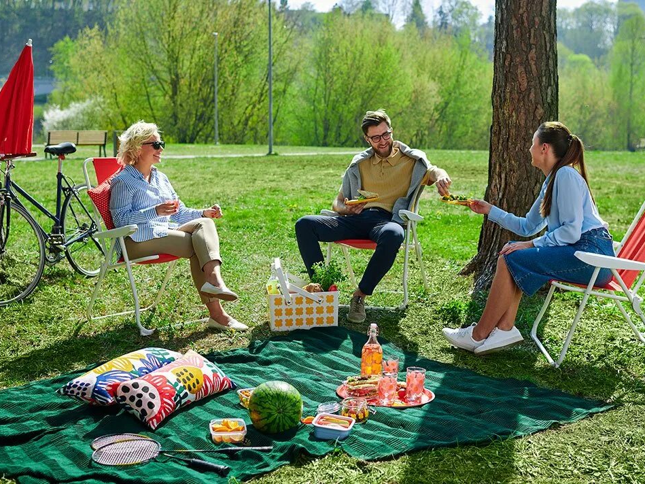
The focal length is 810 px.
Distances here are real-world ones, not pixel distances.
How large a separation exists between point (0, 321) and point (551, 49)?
406 cm

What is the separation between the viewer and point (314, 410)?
362cm

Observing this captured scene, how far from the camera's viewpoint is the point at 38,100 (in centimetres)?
7569

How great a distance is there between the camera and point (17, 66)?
5.31 metres

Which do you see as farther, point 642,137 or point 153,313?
point 642,137

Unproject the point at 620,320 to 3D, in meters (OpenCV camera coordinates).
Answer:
(1.87, 0.49, 5.02)

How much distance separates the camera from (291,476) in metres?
3.01

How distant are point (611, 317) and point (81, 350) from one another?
3250mm

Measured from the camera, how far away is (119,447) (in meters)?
3.20

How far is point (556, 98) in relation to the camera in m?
5.55

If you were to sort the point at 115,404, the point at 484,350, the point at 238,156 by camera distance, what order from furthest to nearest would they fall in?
the point at 238,156 > the point at 484,350 > the point at 115,404

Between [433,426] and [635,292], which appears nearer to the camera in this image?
[433,426]

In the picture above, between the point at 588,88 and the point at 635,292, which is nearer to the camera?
the point at 635,292

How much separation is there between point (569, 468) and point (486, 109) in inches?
1759

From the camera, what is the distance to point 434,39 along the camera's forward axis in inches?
1865

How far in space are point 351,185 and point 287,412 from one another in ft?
8.19

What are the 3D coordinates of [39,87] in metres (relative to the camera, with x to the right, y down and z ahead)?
(-25.50, -13.92, 73.23)

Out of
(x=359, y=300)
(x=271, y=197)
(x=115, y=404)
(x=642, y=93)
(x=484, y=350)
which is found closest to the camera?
(x=115, y=404)

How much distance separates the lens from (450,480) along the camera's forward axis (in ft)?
9.73

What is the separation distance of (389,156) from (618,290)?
6.17ft

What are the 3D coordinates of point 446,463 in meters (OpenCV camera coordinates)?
(0.48, 0.86, 3.11)

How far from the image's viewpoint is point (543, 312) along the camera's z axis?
4262 mm

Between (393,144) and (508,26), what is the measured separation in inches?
44.6
